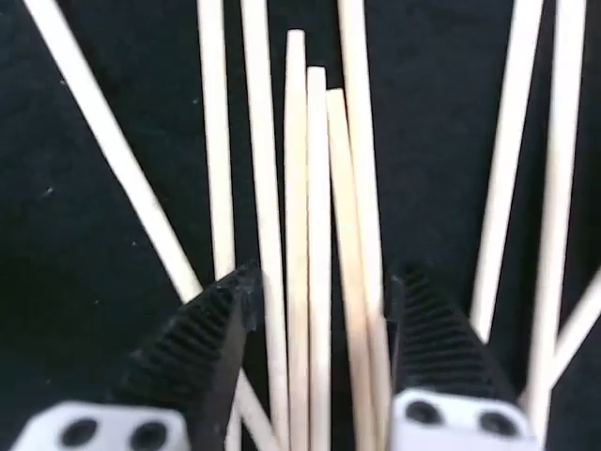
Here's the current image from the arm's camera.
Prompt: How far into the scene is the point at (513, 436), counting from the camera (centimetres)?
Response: I'd say 7 cm.

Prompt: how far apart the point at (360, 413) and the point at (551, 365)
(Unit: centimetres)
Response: I get 6 cm.

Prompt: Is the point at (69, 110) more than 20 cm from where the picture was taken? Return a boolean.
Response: false

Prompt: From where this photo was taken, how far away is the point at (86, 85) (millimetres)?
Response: I'd say 111 mm.

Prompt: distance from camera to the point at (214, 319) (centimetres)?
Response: About 10 cm from the camera.

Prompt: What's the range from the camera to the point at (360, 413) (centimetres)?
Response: Estimated at 14 cm.

